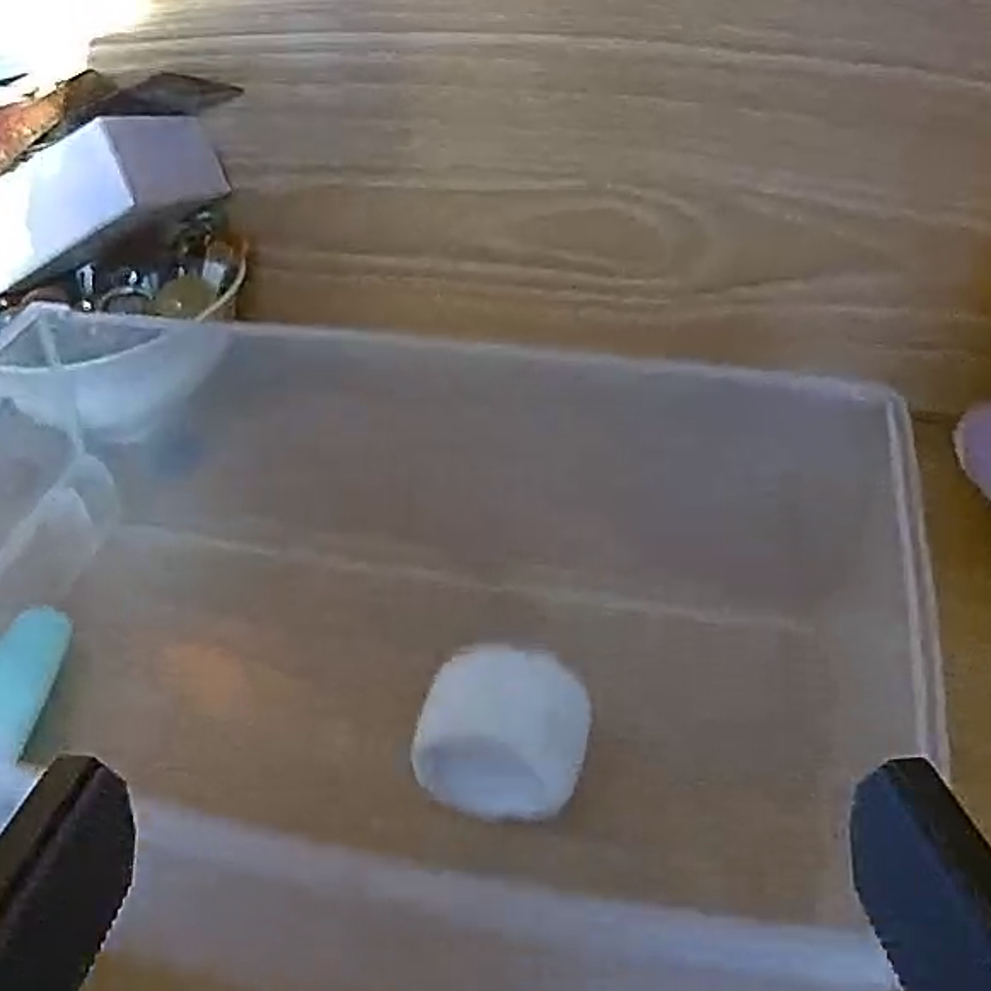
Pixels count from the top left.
To get to the white bandage roll, what vertical direction in the photo does the box at (263, 519) need to move in? -> down
The white bandage roll is the target. Does the box at (263, 519) need to go farther from the camera or closer to it to reach it? Answer with one word. -> closer
If the box at (263, 519) were picked up and set down at the white bandage roll, which way would it have moved across the image: left or right? -> right
Is the white bandage roll less than 80 millimetres wide from edge to edge? Write 1 for yes and 0 for no. -> 1
